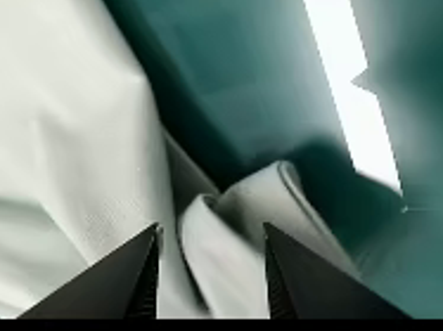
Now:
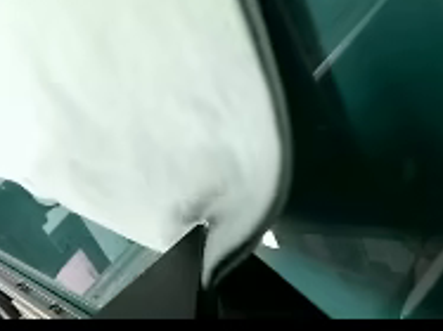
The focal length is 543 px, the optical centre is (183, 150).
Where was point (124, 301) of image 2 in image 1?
on the gripper
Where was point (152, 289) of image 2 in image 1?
on the gripper
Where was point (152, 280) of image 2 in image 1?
on the gripper
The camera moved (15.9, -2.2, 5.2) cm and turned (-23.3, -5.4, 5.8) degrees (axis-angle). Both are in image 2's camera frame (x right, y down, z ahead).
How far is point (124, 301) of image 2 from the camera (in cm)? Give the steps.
Same point in image 1: it moves with the camera, so can't triangulate
Depth by eye: about 13.6 cm
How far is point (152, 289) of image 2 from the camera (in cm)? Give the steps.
Same point in image 1: it moves with the camera, so can't triangulate
Depth by eye: about 14.1 cm
